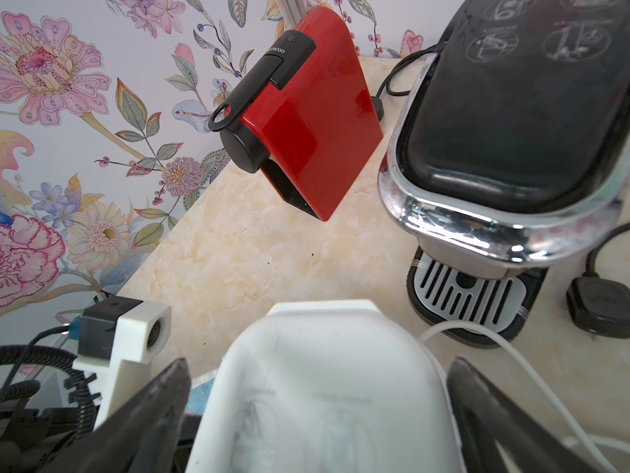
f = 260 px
Input: Judge whether the plug seen at x=603, y=307 lies more than 0.36 metres away from the camera. Write 1 for yes and 0 for no.
Output: 0
Input: which one closer to camera, the surface at x=66, y=49 or the surface at x=336, y=27?
Output: the surface at x=336, y=27
Input: Tell me how far into the scene the surface at x=91, y=102 sits, measured from the camera.
Output: 0.451 metres
Input: Which of the surface at x=247, y=56 and the surface at x=89, y=76 is the camera farther from?
Output: the surface at x=247, y=56
Input: Can you measure the surface at x=231, y=242 to the plug seen at x=603, y=307?
Output: 0.482 metres
Input: Length of the straight line joining the surface at x=89, y=76 and the surface at x=336, y=27?
Output: 0.423 metres
Input: How far into the scene is the surface at x=99, y=113, counting from the camera?
Output: 0.465 metres
